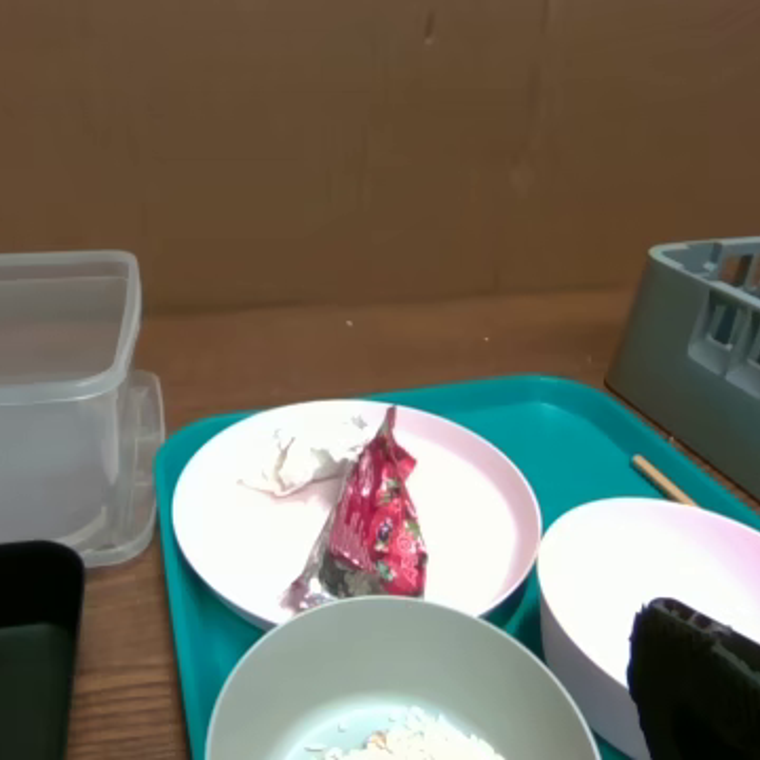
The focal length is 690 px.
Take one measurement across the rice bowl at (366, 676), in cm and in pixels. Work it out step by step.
Actual size: about 11.1 cm
Edges: (229, 678), (556, 678)
Apparent size = 556 - 229 = 327 px
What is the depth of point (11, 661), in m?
0.290
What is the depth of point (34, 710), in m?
0.270
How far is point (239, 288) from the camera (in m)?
0.616
